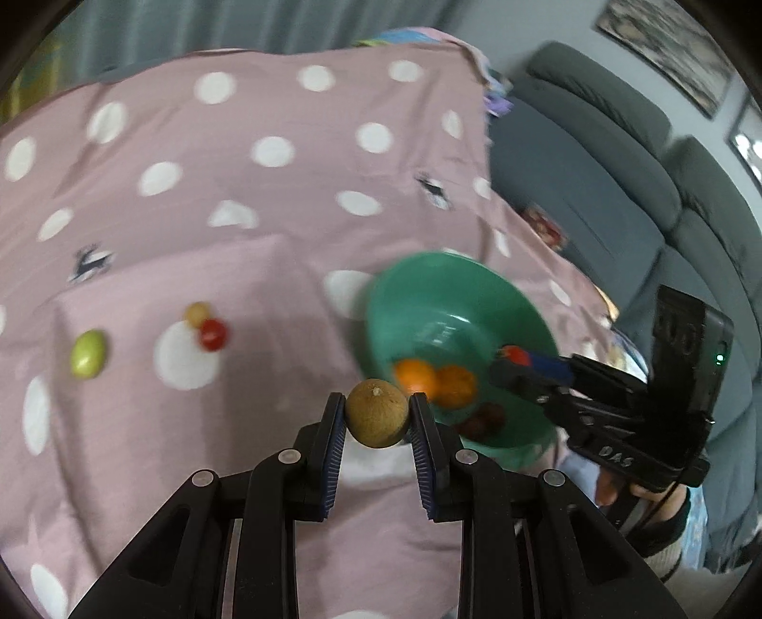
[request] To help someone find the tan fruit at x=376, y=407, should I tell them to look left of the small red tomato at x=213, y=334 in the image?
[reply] No
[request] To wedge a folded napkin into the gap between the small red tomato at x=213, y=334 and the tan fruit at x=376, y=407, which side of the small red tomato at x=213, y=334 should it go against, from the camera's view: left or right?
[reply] Right
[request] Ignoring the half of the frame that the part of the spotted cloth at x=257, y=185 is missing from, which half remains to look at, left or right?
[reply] Left
